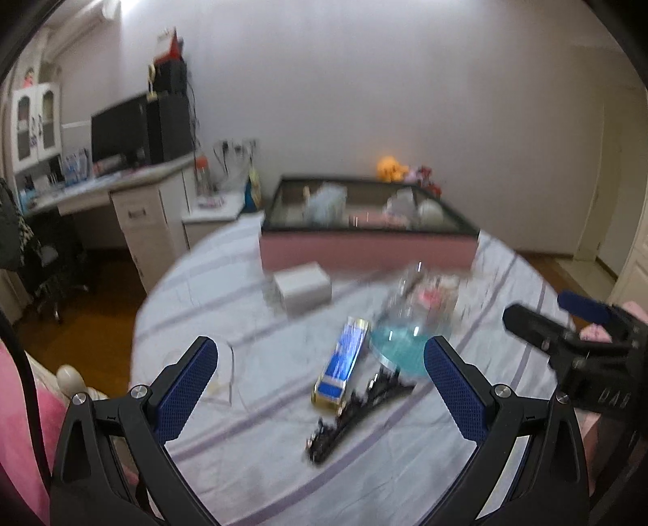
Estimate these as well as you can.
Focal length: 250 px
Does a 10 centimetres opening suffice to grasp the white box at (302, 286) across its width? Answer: yes
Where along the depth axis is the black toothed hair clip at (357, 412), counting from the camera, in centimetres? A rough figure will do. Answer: 14
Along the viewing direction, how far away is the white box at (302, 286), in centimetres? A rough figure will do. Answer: 23
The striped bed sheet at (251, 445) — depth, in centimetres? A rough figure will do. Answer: 12
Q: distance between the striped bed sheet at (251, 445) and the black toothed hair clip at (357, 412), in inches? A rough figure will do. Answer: 3
